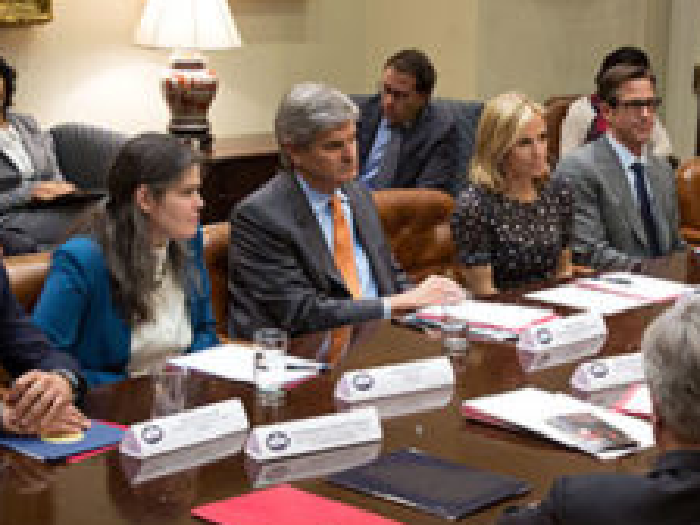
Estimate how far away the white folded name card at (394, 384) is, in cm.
363.3
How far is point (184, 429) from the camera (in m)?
3.209
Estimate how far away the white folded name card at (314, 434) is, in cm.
325.6
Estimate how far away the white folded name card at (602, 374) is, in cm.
372.5
